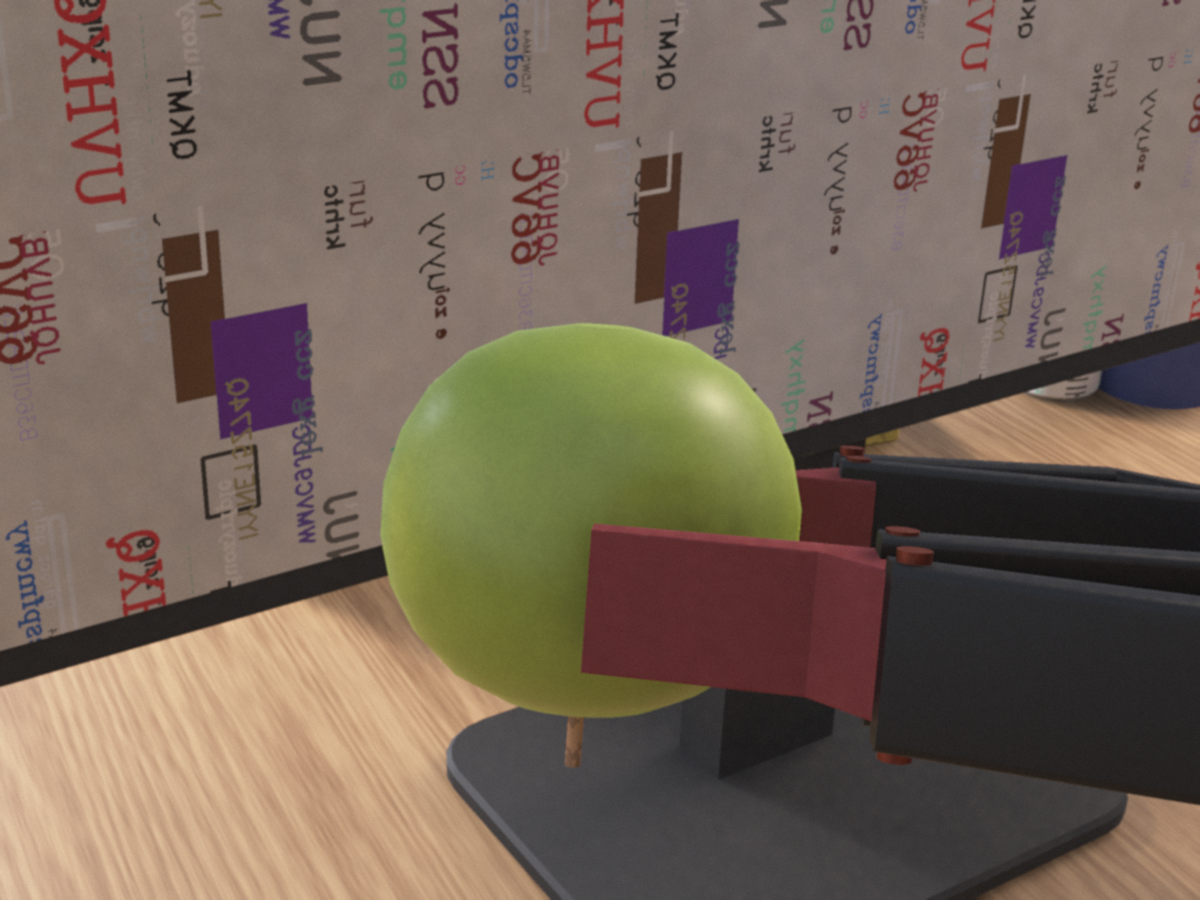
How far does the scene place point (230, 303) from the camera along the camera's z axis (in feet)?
1.42

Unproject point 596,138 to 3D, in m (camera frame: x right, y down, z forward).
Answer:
(-0.001, -0.087, 0.475)

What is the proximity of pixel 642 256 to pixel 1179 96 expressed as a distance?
23.1 centimetres

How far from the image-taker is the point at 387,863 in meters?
0.60

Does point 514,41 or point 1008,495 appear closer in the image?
point 1008,495

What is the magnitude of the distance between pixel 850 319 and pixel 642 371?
32.4 centimetres

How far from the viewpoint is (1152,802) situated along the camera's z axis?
2.120 feet

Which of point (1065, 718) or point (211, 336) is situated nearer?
point (1065, 718)

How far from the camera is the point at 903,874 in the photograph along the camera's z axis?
1.938 ft

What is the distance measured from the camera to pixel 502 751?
0.65 meters

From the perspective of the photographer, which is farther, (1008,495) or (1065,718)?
(1008,495)

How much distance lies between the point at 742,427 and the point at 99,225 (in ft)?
0.71

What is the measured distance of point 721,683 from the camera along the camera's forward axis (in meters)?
0.23

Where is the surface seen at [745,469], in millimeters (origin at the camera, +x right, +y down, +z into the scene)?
(21, 3, 245)

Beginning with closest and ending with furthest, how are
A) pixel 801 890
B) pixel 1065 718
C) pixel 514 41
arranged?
pixel 1065 718, pixel 514 41, pixel 801 890

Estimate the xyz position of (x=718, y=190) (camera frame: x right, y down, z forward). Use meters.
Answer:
(0.035, -0.077, 0.506)

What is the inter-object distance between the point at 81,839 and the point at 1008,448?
20.62 inches

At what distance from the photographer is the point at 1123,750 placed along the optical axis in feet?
0.66

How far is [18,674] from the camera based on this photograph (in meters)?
0.44

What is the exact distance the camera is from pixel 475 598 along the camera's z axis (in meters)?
0.24

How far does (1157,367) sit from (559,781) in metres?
0.49

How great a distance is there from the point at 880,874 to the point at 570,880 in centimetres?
10.8

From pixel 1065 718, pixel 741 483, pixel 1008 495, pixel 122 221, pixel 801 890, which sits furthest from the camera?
pixel 801 890
